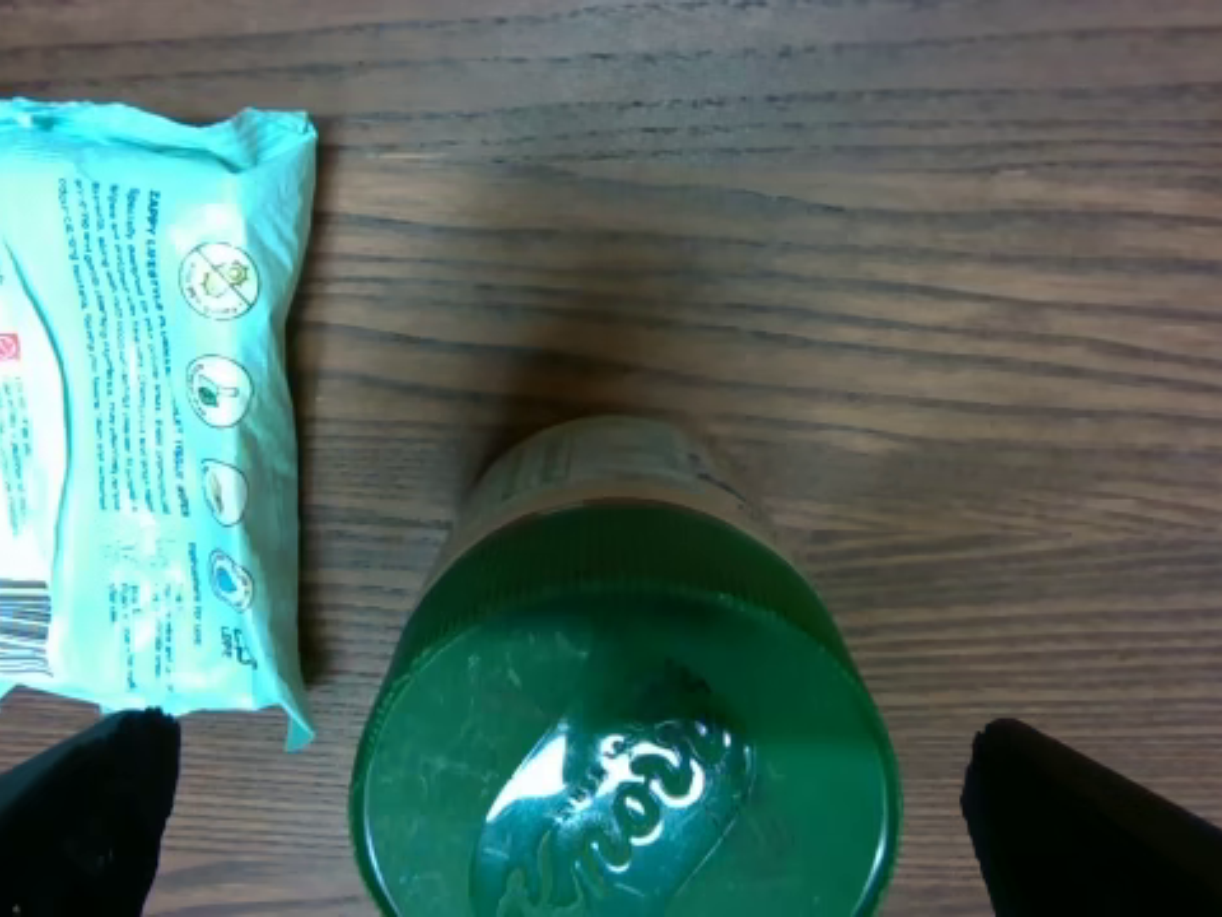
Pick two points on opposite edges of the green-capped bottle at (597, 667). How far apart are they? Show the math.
True size ≈ 5.0 cm
Endpoints: (390, 667), (854, 667)
Size in pixels = 854 - 390 = 464 px
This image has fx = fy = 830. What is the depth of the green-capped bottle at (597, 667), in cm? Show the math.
Distance from the camera = focal length * true size / size in pixels = 830 * 5.0 / 464 = 8.9 cm
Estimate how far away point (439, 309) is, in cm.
16.5
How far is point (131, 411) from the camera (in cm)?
14.9
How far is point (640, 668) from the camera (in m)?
0.09
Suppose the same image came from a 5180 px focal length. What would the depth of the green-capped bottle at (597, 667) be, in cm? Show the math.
Distance from the camera = focal length * true size / size in pixels = 5180 * 5.0 / 464 = 55.8 cm
